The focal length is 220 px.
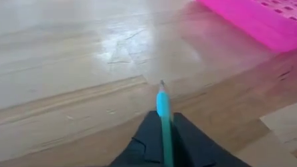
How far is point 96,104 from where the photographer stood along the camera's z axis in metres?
0.162

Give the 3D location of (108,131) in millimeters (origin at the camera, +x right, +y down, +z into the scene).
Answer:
(-27, 33, 147)

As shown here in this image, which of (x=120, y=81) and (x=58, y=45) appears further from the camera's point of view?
(x=58, y=45)

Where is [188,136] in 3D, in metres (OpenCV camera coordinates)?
(0.015, 0.019, 0.079)

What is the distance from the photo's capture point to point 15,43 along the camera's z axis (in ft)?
0.670

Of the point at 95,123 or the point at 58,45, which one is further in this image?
the point at 58,45

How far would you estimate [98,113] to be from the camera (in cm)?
15.6

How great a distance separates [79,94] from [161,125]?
0.097 metres

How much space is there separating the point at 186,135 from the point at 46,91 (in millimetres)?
128

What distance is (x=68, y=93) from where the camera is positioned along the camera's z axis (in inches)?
6.59

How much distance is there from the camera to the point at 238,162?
6.3 centimetres

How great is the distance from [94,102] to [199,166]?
0.117 meters

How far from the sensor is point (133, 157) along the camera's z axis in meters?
0.064

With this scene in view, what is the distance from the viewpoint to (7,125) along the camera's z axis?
0.476 feet

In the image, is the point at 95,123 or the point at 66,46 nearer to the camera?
the point at 95,123

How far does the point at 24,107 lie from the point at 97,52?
0.257 feet

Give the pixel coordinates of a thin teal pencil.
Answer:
[163, 102]

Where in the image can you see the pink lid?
(269, 2)

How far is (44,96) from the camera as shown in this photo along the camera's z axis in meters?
0.164
